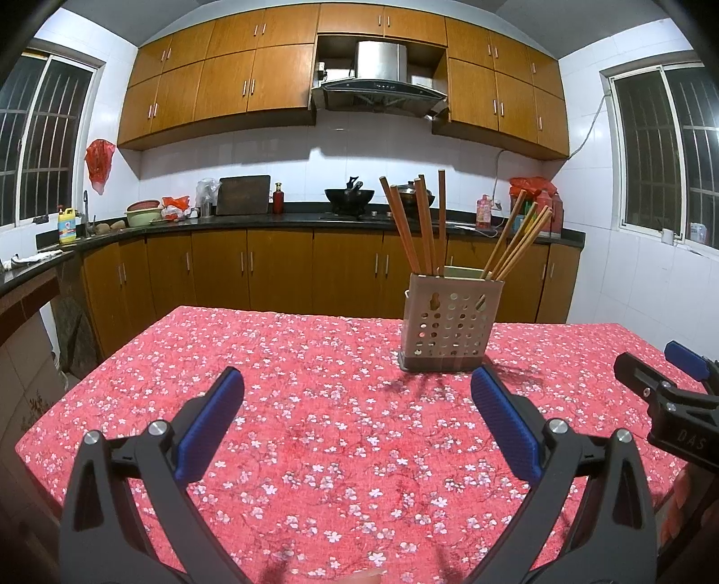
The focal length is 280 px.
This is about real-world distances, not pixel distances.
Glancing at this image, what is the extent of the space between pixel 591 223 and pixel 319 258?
1935 millimetres

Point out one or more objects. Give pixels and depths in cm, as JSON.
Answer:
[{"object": "perforated metal utensil holder", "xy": [451, 321], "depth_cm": 35.6}]

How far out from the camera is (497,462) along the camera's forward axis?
212 millimetres

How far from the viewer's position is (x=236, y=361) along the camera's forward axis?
1.212 ft

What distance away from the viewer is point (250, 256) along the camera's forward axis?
1.457m

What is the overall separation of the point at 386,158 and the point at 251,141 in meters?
1.034

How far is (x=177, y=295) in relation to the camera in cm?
149.3

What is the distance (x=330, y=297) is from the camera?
156.1 centimetres

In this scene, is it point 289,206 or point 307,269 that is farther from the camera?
point 289,206

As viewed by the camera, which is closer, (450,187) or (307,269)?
(307,269)

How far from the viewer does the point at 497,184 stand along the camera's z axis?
1946mm

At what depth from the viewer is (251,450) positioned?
221 mm

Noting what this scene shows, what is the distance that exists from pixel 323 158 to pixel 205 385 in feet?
6.192

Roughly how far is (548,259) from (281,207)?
1.917m

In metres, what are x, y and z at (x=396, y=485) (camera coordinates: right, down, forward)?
(0.033, 0.168, 0.197)

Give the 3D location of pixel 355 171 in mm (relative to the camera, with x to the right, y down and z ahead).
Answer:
(-24, -885, 1877)

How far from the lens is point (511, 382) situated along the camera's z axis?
0.347 metres

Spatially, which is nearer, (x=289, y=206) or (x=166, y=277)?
(x=166, y=277)
